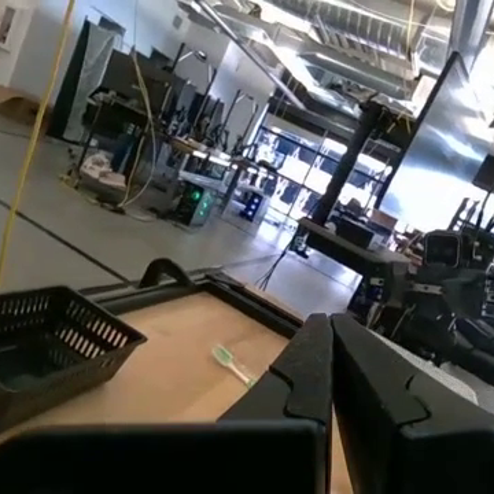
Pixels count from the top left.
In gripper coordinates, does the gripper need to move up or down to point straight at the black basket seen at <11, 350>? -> down
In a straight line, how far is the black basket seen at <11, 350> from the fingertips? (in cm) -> 39
